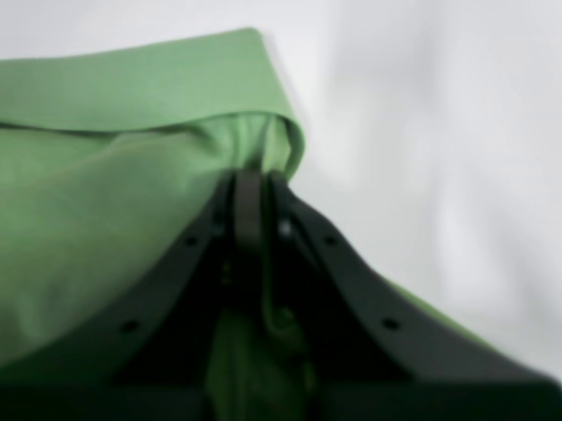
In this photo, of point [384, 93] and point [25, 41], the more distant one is point [25, 41].
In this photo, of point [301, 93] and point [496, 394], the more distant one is point [301, 93].
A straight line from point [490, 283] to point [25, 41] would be 10 inches long.
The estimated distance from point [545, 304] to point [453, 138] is 3 inches.
